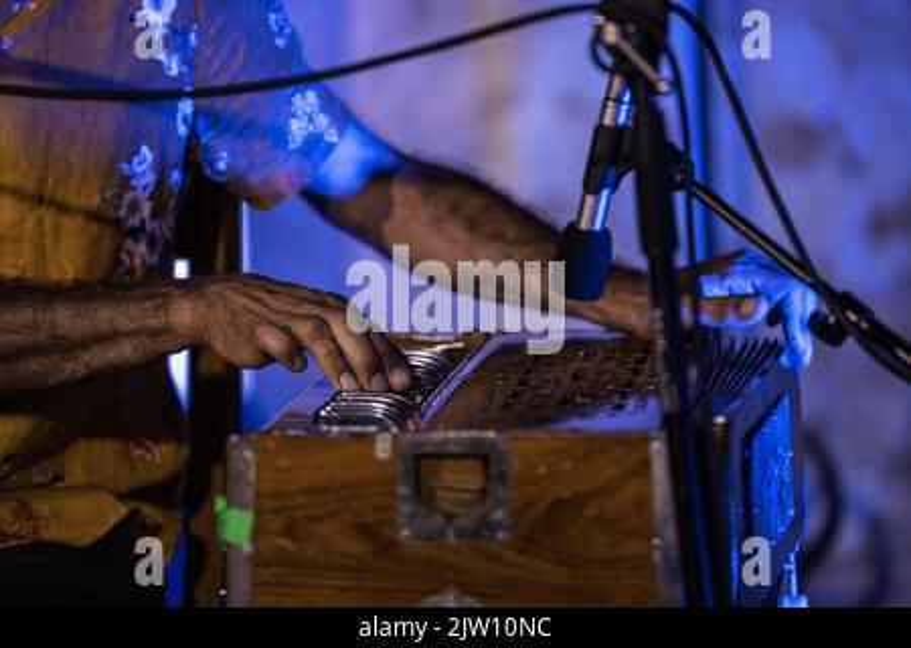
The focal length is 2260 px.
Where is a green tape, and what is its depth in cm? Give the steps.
Pixel: (233, 525)
Opposite edges: (219, 495), (245, 545)
Apparent size = √((245 − 219)² + (545 − 495)²) = 56 px
True size ≈ 4.2 cm
Depth = focal length × true size / apparent size = 2260 × 4.2 / 56 = 169.5 cm
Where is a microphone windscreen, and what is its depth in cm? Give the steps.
Pixel: (586, 262)
Opposite edges: (582, 229), (588, 300)
Apparent size = √((588 − 582)² + (300 − 229)²) = 71 px
True size ≈ 5.4 cm
Depth = focal length × true size / apparent size = 2260 × 5.4 / 71 = 171.9 cm
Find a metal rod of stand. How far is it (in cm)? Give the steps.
Pixel: (673, 345)
Opposite edges: (640, 77), (701, 604)
Apparent size = √((701 − 640)² + (604 − 77)²) = 531 px
True size ≈ 37.2 cm
Depth = focal length × true size / apparent size = 2260 × 37.2 / 531 = 158.3 cm
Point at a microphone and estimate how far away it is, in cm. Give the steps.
Pixel: (598, 199)
Opposite edges: (577, 298), (622, 73)
Apparent size = √((622 − 577)² + (298 − 73)²) = 229 px
True size ≈ 17.3 cm
Depth = focal length × true size / apparent size = 2260 × 17.3 / 229 = 170.7 cm
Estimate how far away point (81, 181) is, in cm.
228.7
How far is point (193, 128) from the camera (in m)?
2.482
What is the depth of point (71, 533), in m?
2.176
